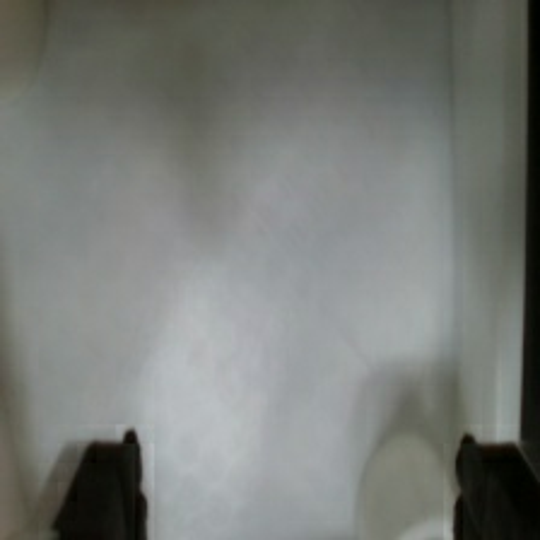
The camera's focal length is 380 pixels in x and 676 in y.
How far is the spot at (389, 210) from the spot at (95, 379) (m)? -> 0.113 m
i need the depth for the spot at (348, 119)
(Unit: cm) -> 13.2 cm
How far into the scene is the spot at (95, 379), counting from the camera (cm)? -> 14.1 cm
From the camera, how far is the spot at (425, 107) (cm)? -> 13.3 cm
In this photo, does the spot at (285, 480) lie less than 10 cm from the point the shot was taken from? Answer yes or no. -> no
